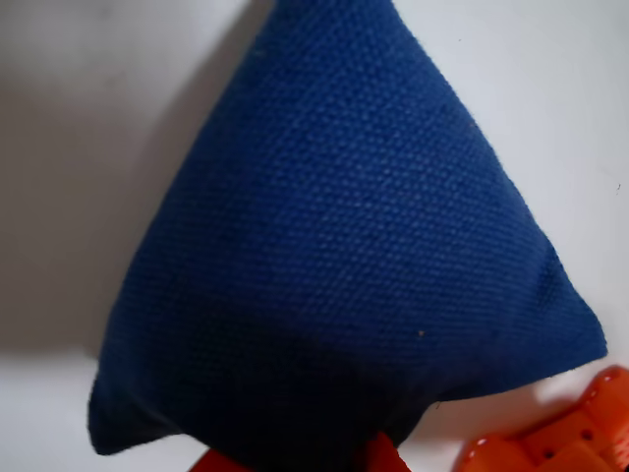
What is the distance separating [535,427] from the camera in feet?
0.416

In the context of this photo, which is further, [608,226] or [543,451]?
[543,451]

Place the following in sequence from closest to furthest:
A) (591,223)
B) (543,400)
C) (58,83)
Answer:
(58,83) < (591,223) < (543,400)

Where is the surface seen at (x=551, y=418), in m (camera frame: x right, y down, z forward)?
(0.089, 0.066, 0.126)

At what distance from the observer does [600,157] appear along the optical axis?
75 mm

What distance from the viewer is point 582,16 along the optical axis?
6.0cm

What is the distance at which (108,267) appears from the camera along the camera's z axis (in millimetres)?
84

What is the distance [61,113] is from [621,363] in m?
0.181

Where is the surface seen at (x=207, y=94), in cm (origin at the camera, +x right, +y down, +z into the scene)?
(-2.2, -3.0, 7.2)

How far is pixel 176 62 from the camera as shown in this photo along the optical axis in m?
0.068

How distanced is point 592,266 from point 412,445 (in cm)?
7.9

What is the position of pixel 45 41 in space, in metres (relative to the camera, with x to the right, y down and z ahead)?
(-0.049, -0.037, 0.062)

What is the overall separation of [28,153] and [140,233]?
2.6 centimetres

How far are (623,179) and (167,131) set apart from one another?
104 mm

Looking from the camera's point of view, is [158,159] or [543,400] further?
[543,400]

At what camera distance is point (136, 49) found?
0.216 feet

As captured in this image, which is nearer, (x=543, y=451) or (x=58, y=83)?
(x=58, y=83)

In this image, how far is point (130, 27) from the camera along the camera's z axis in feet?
0.210

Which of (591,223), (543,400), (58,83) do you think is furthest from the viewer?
(543,400)

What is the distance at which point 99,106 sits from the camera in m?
0.069

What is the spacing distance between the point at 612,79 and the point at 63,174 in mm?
114

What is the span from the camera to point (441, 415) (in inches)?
4.33
